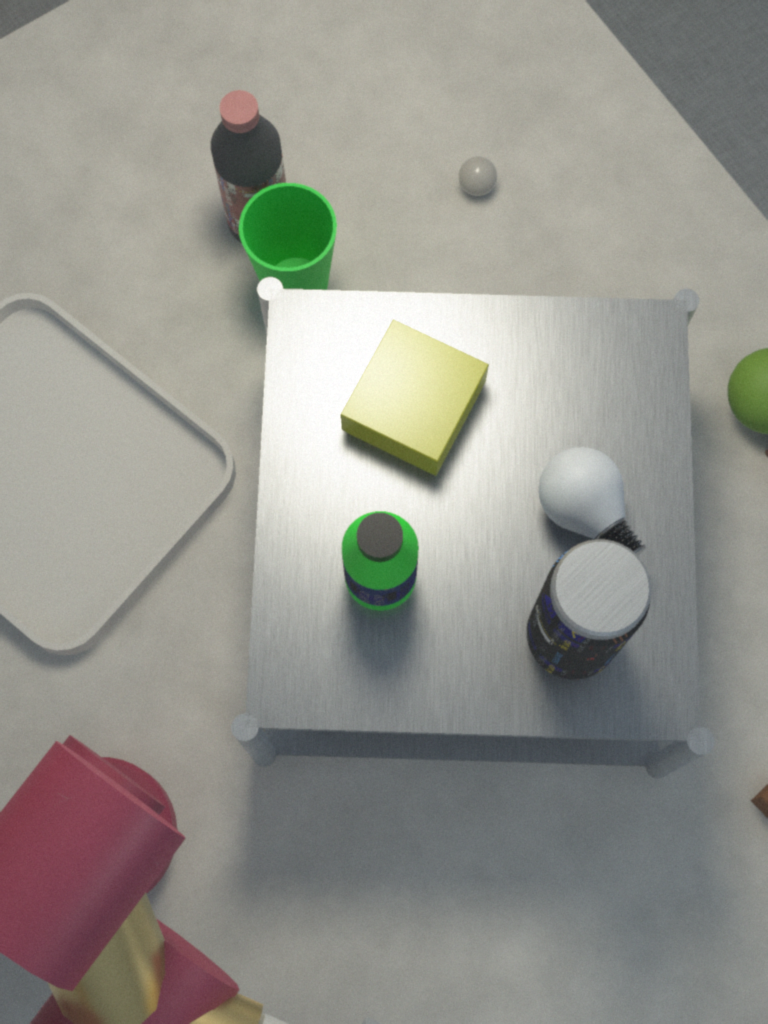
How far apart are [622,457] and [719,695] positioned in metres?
0.244

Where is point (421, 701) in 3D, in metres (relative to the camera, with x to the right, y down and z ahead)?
(0.026, 0.132, 0.996)

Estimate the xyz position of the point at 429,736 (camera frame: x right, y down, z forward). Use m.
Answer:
(0.037, 0.180, 1.146)

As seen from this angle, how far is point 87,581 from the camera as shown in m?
1.188

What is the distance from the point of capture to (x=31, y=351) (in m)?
1.246

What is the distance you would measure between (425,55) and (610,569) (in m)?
0.660

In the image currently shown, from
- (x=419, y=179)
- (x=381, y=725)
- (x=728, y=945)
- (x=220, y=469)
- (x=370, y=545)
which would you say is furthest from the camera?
(x=419, y=179)

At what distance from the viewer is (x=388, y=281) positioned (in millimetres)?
1267

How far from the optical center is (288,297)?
108.2cm

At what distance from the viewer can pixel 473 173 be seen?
4.134 feet

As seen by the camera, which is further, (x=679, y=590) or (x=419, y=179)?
(x=419, y=179)

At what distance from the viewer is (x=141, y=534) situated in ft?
3.935

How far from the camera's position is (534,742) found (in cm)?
114.5

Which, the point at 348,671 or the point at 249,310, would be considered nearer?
the point at 348,671

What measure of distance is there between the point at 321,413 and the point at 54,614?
0.302 m

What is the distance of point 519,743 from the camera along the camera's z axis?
45.07 inches

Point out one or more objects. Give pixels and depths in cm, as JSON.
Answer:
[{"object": "bottle", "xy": [380, 560], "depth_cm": 92.0}, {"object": "tray", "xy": [90, 477], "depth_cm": 121.4}]

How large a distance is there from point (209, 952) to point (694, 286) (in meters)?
0.698
